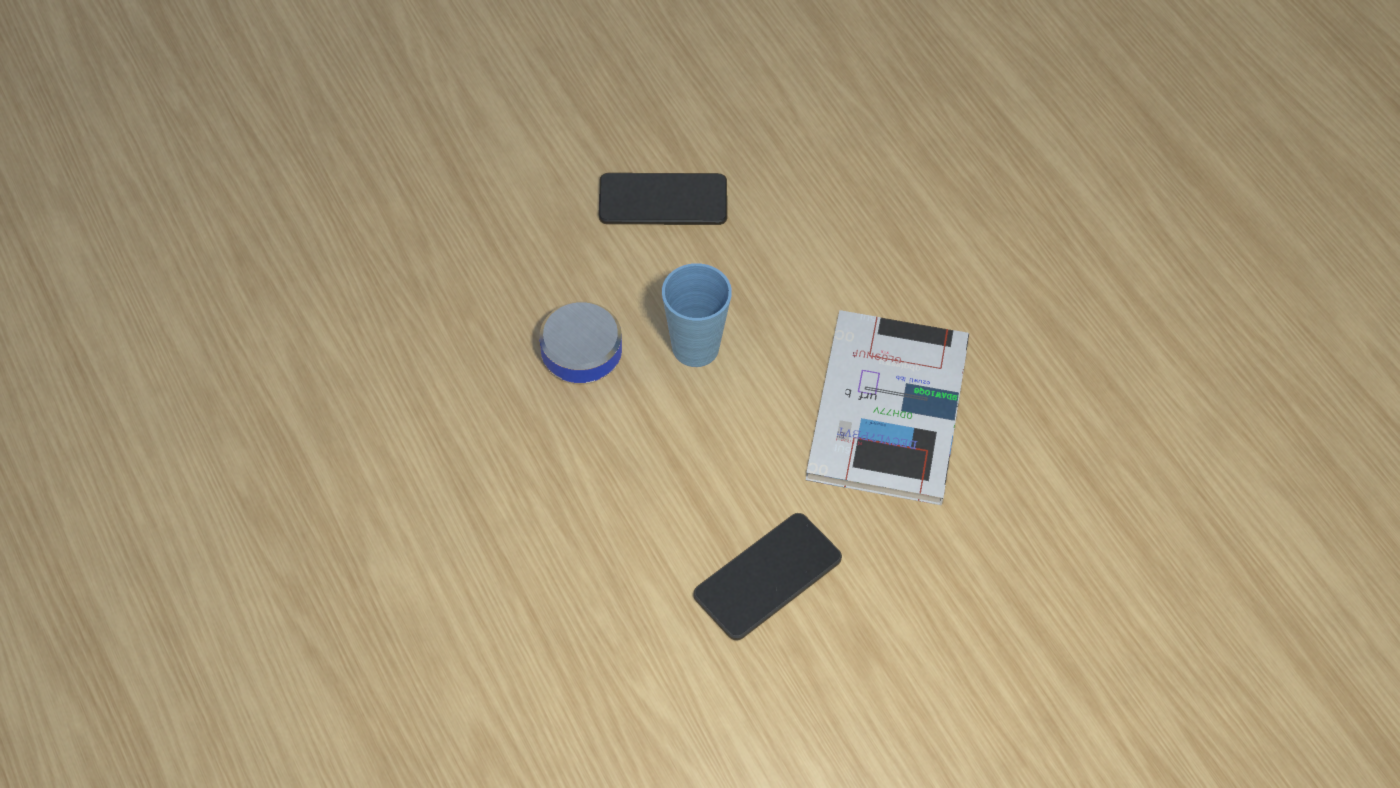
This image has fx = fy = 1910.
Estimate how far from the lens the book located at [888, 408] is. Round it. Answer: about 6 feet
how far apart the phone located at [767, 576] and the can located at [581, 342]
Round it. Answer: about 1 foot
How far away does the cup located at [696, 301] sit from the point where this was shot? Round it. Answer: about 7 feet
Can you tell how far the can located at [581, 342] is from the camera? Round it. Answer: about 6 feet
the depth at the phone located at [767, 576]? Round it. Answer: about 6 feet
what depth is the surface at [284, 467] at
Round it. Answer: about 6 feet
